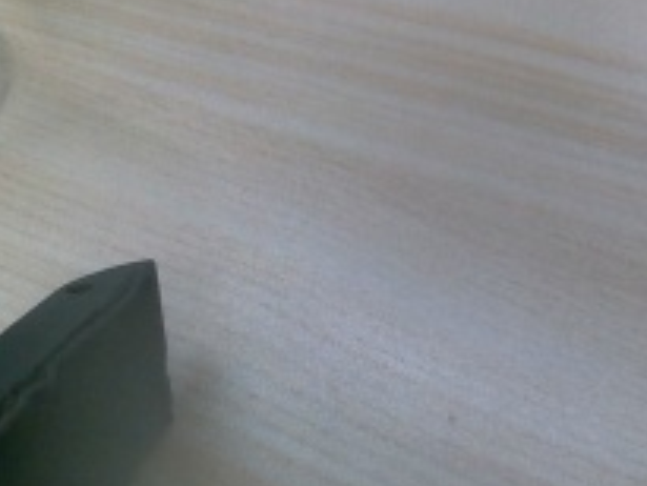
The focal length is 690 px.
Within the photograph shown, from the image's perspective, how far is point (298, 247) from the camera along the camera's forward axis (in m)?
0.128

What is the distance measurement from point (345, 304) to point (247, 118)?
0.152ft

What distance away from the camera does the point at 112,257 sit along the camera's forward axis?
134 millimetres

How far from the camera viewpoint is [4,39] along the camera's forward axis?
6.44 inches

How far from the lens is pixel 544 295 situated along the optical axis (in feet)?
0.385

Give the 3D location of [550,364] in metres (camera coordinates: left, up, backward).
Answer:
(-0.038, -0.020, -0.112)

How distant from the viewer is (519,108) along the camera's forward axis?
136mm

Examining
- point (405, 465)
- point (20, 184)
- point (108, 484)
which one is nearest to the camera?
point (108, 484)

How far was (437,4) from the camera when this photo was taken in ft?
0.497

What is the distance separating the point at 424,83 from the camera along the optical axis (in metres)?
0.142

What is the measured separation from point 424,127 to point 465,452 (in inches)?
2.52

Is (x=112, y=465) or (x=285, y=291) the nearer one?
(x=112, y=465)

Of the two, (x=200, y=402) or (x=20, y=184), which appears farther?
(x=20, y=184)

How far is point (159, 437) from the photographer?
0.105m

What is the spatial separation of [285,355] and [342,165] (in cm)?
3.9

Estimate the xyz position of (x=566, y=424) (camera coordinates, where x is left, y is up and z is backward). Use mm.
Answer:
(-39, -29, -107)

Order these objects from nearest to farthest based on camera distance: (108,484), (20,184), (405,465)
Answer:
1. (108,484)
2. (405,465)
3. (20,184)

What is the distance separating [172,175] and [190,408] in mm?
47

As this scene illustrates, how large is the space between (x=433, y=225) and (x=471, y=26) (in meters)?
0.050

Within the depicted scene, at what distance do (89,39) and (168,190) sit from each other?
0.046 metres

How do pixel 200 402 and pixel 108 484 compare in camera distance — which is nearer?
pixel 108 484

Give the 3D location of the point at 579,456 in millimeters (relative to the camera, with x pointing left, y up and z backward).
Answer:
(-41, -34, -104)

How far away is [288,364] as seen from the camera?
118mm
